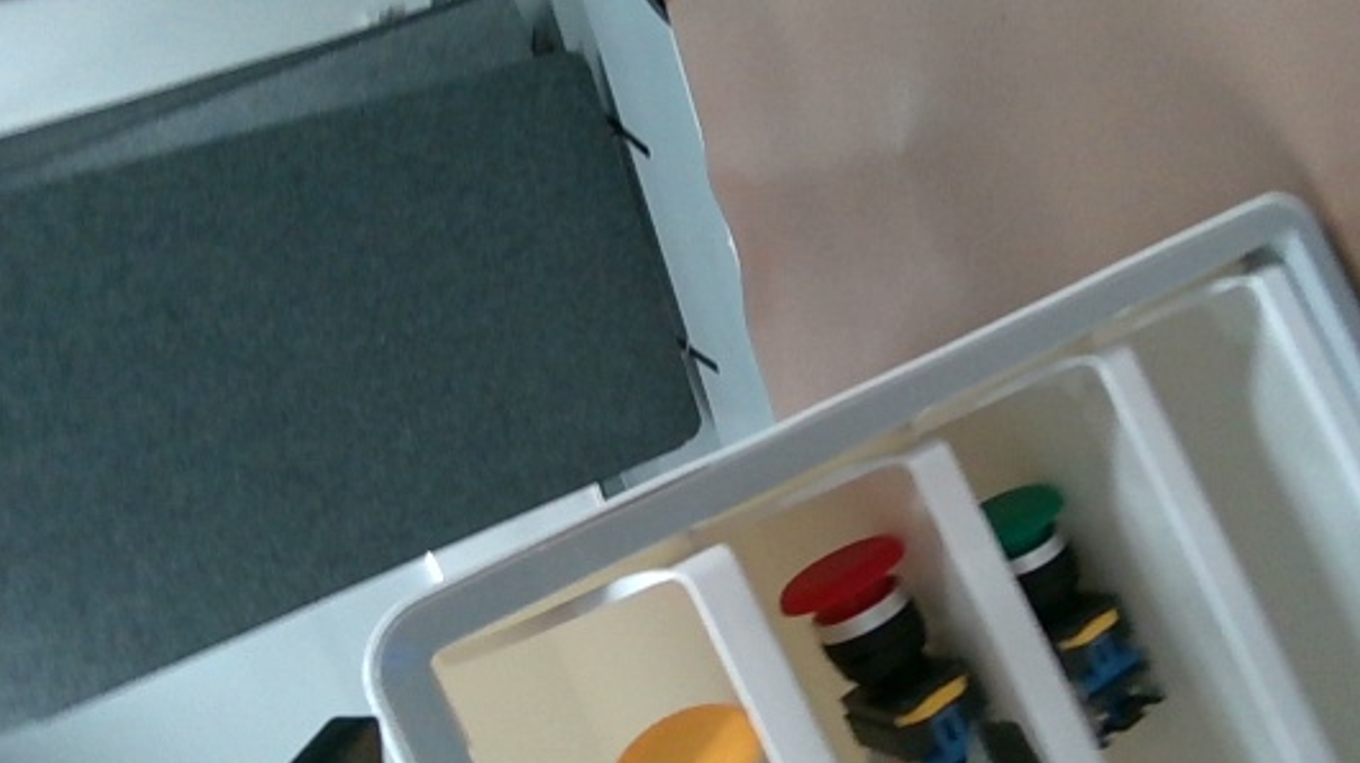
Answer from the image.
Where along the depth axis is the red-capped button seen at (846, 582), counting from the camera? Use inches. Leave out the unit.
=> 11
